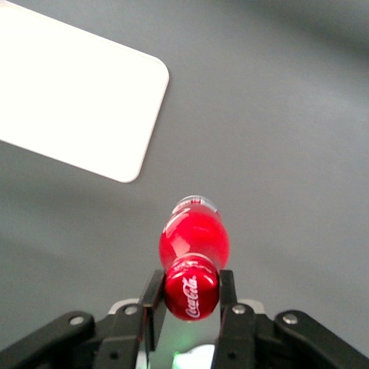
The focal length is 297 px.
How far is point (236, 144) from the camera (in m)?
0.614
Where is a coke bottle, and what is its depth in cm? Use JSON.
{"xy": [193, 245], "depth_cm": 17.4}
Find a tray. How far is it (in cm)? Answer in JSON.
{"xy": [65, 102], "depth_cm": 59.2}
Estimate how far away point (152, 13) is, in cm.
56.8
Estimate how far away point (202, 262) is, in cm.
14.0
